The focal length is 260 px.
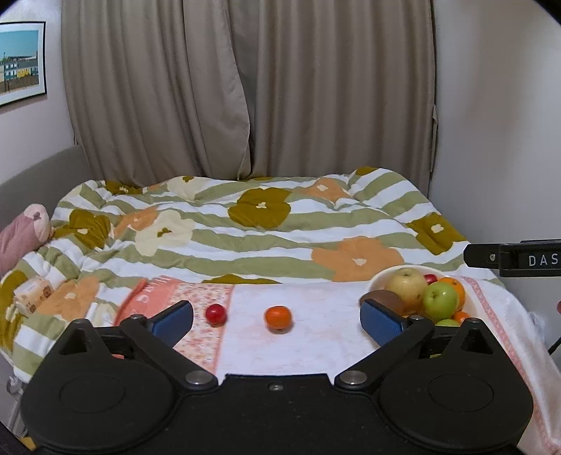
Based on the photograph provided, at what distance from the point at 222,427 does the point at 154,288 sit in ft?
1.460

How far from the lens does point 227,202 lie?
1117 mm

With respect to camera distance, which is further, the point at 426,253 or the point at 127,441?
the point at 426,253

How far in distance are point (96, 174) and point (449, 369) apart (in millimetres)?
1852

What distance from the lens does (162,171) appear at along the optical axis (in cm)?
138.7

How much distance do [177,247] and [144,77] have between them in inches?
38.32

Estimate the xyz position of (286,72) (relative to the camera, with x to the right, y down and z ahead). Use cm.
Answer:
(5.4, -83.5, 108.2)

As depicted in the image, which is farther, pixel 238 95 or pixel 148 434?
pixel 238 95

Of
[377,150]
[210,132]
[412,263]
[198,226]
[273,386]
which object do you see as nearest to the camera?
[273,386]

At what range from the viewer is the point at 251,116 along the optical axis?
46.26 inches

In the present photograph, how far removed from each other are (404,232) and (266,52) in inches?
39.53

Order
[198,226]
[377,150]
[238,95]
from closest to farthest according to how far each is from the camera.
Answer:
[198,226], [238,95], [377,150]

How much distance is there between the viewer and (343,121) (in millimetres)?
1239

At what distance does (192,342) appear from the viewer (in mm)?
346

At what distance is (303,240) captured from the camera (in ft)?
2.839

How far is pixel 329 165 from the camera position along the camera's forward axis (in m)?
1.368

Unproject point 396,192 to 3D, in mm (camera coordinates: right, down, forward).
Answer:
(524, -221, 1035)

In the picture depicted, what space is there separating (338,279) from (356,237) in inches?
8.23

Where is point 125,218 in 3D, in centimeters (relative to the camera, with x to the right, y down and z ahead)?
(-68.1, -11.4, 104.4)

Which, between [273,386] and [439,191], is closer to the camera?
[273,386]

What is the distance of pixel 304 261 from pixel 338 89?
0.939m

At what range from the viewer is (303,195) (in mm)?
1003

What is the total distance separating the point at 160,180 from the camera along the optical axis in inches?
56.29
